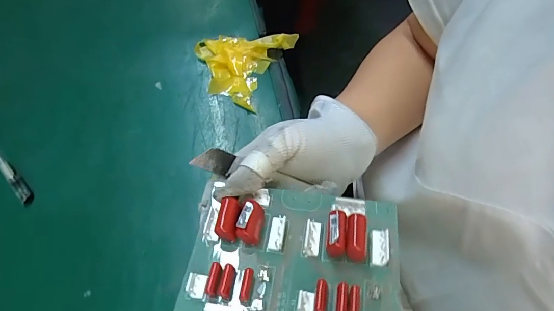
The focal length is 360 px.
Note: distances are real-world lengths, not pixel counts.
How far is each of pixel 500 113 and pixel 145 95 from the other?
377 mm

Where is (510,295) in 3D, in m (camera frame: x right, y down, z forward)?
(0.127, 0.076, 0.200)

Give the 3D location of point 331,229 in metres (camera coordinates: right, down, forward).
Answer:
(0.030, 0.040, 0.200)

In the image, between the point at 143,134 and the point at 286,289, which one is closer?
the point at 286,289

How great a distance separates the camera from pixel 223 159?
0.782 feet

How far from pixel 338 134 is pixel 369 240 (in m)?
0.084

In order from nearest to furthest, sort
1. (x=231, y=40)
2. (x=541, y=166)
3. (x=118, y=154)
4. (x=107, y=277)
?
(x=541, y=166) < (x=107, y=277) < (x=118, y=154) < (x=231, y=40)

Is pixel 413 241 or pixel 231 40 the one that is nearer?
pixel 413 241

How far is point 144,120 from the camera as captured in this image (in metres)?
0.429

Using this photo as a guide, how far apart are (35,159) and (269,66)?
0.287 metres

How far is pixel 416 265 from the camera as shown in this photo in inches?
11.51

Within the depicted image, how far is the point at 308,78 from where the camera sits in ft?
5.117

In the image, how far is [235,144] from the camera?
40.8cm

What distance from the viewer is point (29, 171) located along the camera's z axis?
39.5 centimetres

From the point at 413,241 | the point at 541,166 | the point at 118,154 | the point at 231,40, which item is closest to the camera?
the point at 541,166

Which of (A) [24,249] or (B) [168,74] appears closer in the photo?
(A) [24,249]

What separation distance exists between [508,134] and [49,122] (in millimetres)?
455

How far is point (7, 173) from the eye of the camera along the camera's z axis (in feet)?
1.281

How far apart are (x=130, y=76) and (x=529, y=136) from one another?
42.3cm

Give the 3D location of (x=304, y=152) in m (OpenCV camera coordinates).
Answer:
(0.018, -0.002, 0.242)

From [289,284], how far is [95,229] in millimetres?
265

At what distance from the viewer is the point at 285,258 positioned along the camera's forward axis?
20.8 centimetres

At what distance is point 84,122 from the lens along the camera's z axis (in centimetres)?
42.8
